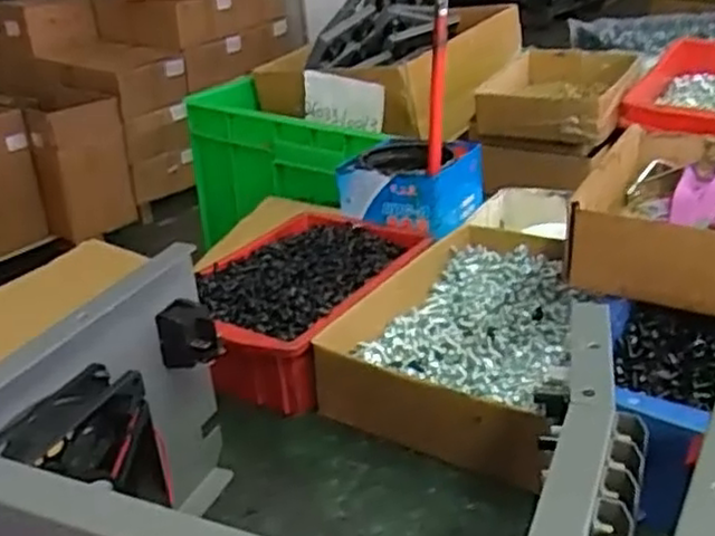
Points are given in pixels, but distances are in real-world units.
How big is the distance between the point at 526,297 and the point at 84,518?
412 millimetres

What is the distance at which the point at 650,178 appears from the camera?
570mm

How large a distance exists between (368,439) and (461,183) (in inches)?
10.40

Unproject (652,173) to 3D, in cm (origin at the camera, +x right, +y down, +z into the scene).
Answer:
(21.9, -7.0, 57.6)

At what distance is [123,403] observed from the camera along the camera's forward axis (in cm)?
35.4

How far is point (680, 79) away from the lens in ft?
2.995

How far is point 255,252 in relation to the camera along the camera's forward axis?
633 mm

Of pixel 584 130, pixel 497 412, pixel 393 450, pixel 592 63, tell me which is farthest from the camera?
pixel 592 63

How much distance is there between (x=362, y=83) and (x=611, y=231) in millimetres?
778

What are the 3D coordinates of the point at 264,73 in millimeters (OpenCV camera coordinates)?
(-152, -318, 1286)

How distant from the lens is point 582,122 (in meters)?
0.758

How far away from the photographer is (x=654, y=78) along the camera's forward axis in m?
0.905

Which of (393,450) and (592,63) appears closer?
(393,450)

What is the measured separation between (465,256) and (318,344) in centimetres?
18.0

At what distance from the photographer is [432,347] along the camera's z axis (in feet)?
1.778

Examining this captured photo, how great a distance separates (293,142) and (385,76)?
0.567ft

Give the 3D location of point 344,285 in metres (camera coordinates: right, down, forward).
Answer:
(-0.009, 0.012, 0.550)

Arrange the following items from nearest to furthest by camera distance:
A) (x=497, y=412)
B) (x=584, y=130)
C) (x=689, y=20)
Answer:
(x=497, y=412)
(x=584, y=130)
(x=689, y=20)

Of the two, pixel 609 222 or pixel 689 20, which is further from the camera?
pixel 689 20

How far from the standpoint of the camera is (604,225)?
453 millimetres

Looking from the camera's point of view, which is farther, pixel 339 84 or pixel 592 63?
pixel 339 84

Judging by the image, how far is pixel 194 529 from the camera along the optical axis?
22.5cm

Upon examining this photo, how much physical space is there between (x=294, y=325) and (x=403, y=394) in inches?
3.64
